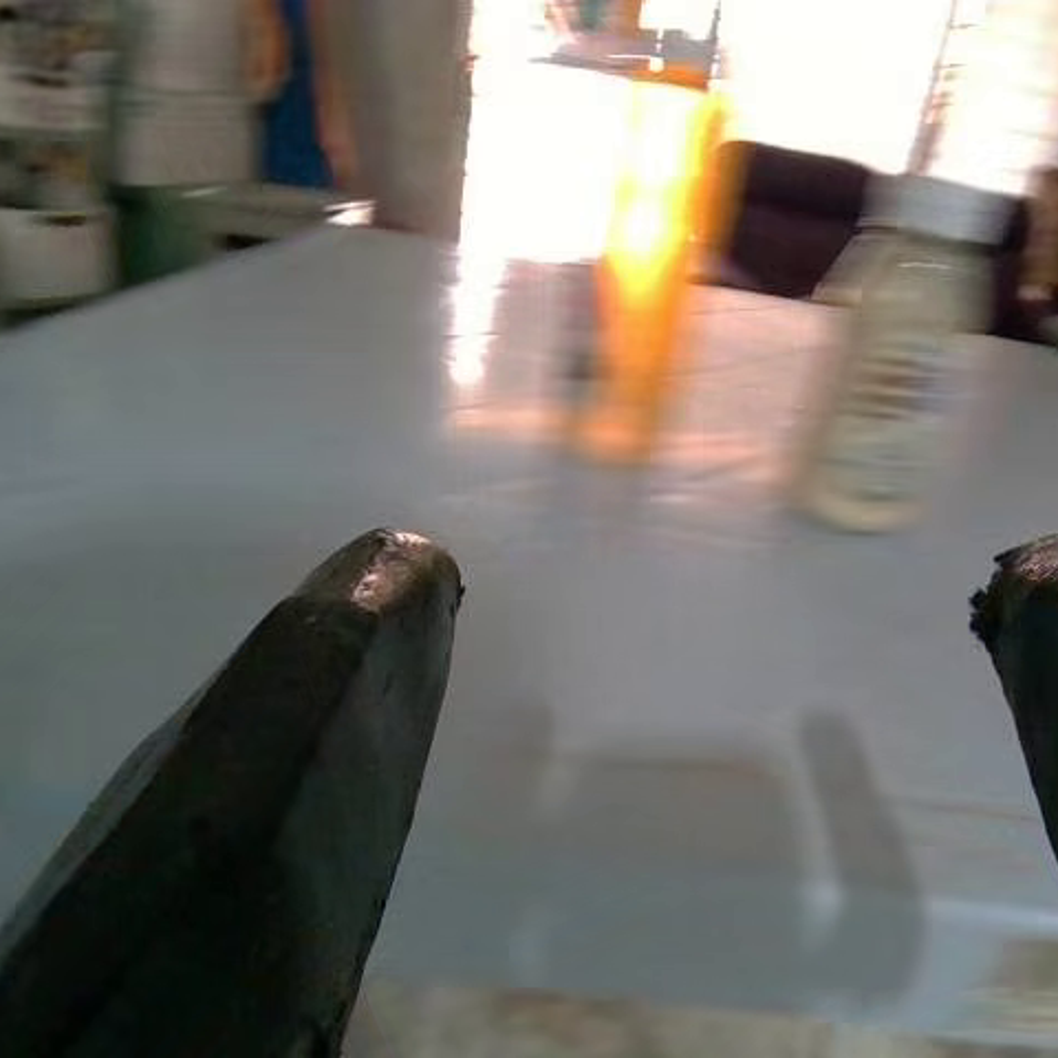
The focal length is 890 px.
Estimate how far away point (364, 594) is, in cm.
8.1
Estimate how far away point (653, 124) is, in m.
0.322
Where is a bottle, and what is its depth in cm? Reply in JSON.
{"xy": [878, 430], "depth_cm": 32.9}
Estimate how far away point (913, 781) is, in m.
0.216
